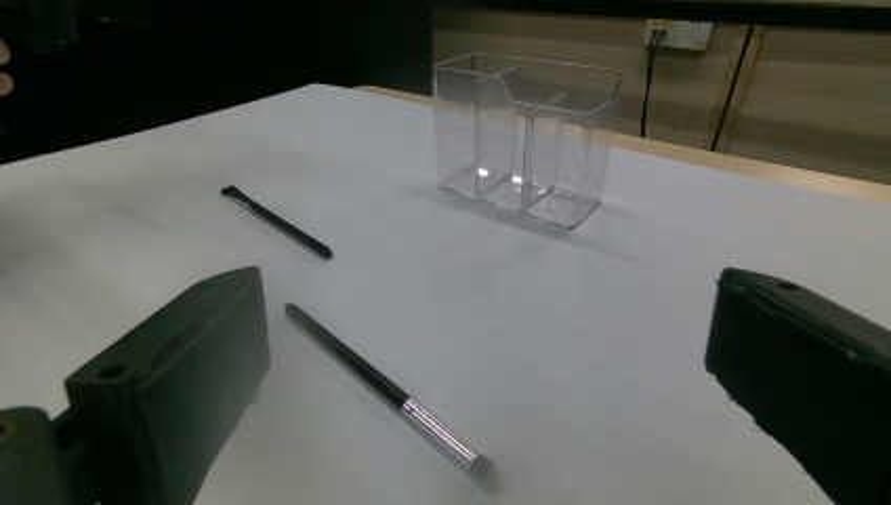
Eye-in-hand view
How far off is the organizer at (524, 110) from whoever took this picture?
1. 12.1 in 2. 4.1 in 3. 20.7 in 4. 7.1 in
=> 1
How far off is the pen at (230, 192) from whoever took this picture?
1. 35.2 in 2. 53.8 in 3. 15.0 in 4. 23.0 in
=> 3
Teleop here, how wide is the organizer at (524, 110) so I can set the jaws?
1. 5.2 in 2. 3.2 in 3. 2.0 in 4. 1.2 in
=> 1
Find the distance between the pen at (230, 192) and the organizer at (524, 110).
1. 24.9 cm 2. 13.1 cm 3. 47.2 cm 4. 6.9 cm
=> 1
